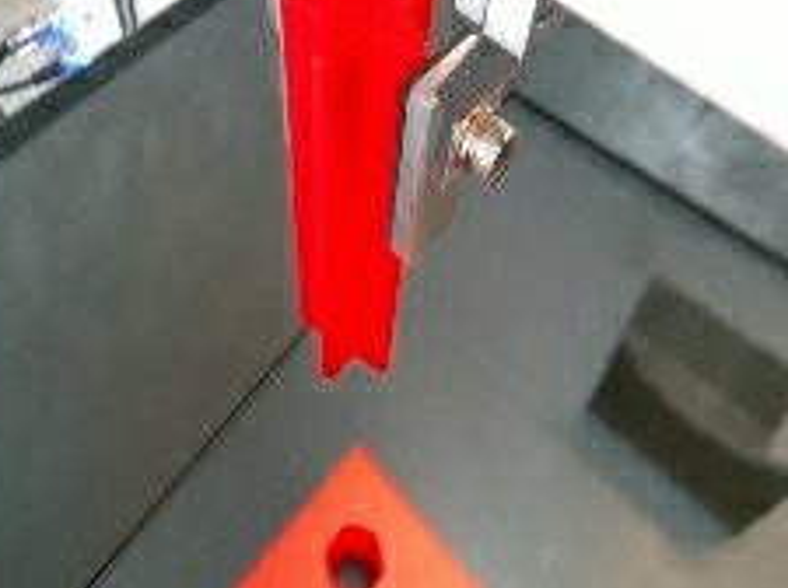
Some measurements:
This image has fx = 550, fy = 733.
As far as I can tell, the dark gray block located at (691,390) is four hundred forty-three millimetres from the camera.
